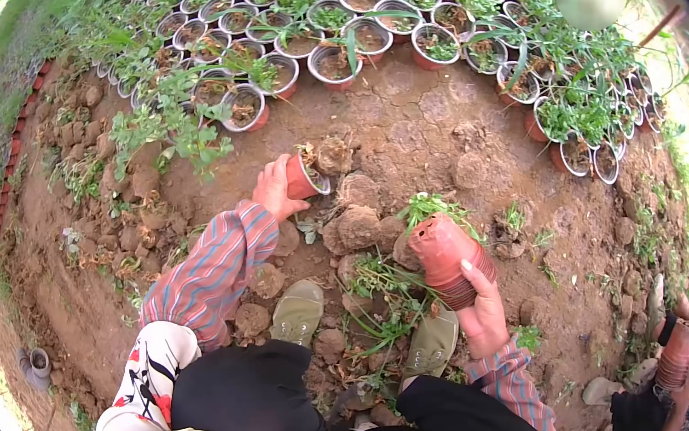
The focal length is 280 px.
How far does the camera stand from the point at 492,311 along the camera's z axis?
1.040 feet

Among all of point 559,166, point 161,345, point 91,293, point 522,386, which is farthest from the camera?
point 91,293

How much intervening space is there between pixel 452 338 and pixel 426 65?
56.1 centimetres

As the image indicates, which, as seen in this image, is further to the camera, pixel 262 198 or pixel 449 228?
pixel 262 198

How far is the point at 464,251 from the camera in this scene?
1.195ft

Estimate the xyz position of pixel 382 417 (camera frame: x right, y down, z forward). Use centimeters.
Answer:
(9.0, 41.4, 47.4)

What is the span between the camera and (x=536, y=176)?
0.523 metres

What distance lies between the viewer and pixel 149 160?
583 millimetres

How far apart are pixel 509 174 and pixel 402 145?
24.5 cm

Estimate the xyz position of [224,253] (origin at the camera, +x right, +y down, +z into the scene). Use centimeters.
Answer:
(-16.1, 5.0, 35.4)

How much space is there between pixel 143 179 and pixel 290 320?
18.16 inches

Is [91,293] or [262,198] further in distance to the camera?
[91,293]

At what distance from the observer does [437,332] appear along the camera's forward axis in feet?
1.578

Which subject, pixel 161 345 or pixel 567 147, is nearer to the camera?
pixel 161 345

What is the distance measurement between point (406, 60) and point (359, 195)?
322 mm

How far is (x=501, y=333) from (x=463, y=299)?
0.250 feet

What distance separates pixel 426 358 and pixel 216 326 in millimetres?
369

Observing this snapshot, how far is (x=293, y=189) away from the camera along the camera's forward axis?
49.0 cm

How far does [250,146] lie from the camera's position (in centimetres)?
56.6

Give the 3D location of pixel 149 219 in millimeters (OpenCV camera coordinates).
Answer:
(-440, -1, 530)

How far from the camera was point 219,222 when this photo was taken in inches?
15.83

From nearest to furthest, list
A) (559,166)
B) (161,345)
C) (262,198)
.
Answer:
1. (161,345)
2. (262,198)
3. (559,166)

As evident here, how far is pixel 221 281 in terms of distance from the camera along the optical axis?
334 mm
